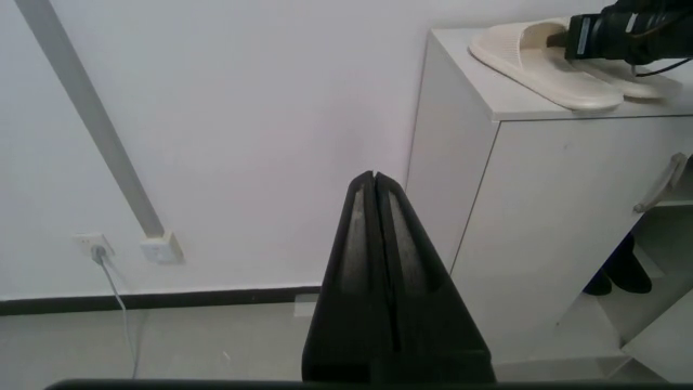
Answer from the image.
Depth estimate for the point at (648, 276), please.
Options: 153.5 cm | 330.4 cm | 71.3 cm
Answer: 71.3 cm
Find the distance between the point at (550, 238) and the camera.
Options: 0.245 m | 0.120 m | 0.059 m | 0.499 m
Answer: 0.499 m
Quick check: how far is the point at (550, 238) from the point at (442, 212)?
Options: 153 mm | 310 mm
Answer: 153 mm
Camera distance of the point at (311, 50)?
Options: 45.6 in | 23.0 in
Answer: 23.0 in
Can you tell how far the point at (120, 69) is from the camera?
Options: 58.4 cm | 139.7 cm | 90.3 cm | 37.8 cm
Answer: 58.4 cm
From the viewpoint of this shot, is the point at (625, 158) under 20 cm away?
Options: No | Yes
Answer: No
